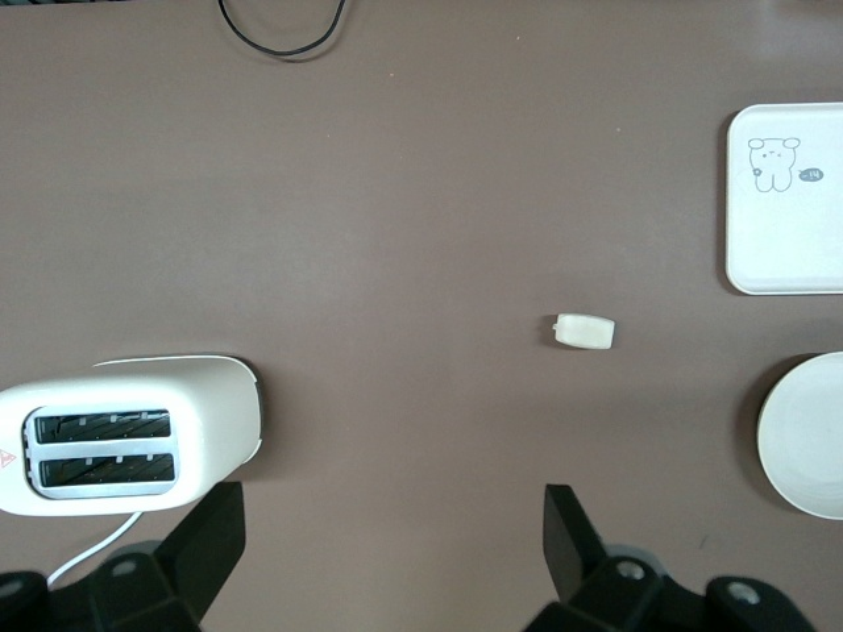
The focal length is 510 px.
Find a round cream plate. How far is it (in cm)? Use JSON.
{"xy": [806, 436], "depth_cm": 61.4}
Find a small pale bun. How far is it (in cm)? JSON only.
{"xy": [585, 333], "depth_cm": 57.5}
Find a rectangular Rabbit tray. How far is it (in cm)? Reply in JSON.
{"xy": [787, 198], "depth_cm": 59.9}
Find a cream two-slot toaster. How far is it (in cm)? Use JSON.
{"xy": [125, 436], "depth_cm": 50.6}
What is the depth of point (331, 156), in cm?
61.0
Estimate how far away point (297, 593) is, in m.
0.634
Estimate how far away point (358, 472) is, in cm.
62.7
